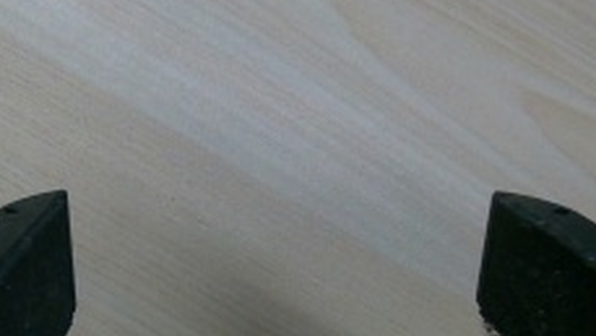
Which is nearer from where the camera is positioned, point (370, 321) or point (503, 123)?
point (370, 321)

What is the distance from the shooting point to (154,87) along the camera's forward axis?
0.506 ft

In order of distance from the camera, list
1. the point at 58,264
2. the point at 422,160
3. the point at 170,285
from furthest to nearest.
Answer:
the point at 422,160, the point at 170,285, the point at 58,264

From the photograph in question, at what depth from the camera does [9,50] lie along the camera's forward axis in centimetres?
14.7

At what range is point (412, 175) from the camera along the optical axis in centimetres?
16.7

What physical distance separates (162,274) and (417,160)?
3.12 inches

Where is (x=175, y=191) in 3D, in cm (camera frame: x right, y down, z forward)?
(-3.3, 0.6, 14.9)

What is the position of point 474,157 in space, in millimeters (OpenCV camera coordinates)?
(51, -3, 173)

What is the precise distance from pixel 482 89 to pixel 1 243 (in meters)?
0.15

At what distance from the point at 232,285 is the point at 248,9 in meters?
0.08

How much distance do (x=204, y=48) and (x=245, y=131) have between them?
0.03 meters

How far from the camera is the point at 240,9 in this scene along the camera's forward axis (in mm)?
166

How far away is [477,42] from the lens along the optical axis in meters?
0.18

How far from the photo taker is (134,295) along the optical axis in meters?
0.14

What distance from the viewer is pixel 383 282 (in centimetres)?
15.8

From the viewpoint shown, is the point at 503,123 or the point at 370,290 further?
the point at 503,123

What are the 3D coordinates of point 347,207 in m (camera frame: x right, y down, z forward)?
(0.013, 0.011, 0.160)

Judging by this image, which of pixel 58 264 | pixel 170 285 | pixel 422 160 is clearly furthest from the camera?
pixel 422 160

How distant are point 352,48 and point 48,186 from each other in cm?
9.5

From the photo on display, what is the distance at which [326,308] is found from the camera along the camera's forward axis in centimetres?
15.2

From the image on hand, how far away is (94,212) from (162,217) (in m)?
0.02

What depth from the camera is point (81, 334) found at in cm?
13.5

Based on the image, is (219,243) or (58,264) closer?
(58,264)
